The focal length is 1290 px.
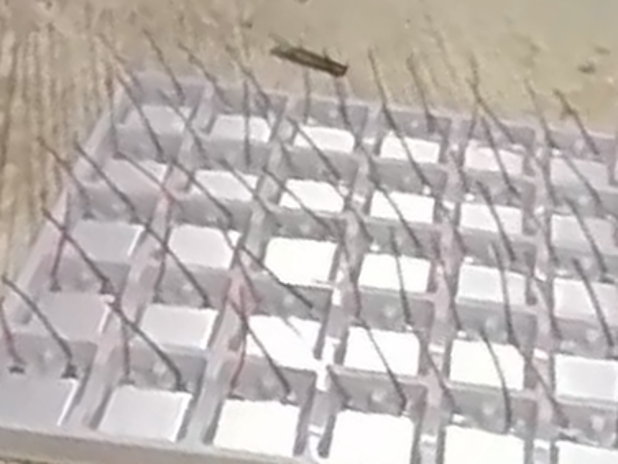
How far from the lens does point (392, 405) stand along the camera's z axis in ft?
1.47

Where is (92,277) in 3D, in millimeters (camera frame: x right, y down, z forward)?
(-81, 17, 493)

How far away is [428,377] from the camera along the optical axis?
0.45 m

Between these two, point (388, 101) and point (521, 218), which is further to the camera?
point (388, 101)

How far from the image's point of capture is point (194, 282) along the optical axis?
492 mm

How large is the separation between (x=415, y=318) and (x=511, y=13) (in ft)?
0.91

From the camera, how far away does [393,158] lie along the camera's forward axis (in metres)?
0.56

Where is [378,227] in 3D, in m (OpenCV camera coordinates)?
(0.028, -0.002, 0.521)

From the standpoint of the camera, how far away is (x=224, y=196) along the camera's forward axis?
0.53 meters

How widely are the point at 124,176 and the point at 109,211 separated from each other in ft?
0.05

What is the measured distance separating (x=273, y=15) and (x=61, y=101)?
143mm

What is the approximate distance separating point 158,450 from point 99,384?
0.122 ft

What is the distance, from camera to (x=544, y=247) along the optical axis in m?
0.52

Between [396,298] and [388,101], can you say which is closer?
[396,298]

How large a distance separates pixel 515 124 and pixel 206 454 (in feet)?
0.81

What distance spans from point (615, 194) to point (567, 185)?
0.070 feet

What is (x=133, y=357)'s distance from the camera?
0.46 meters

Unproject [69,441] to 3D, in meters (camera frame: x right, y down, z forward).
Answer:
(-0.077, 0.067, 0.426)

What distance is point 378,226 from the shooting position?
0.52m

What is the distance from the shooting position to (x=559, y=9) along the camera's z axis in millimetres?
712
